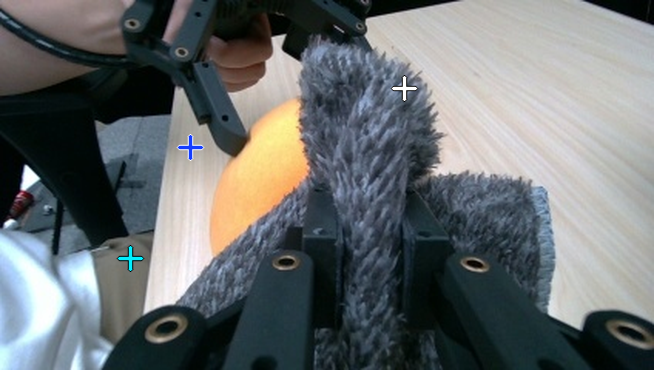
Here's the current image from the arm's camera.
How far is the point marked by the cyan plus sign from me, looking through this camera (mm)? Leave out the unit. 335
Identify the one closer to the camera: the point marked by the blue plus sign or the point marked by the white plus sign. point marked by the white plus sign
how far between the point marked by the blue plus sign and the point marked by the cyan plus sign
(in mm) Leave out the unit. 128
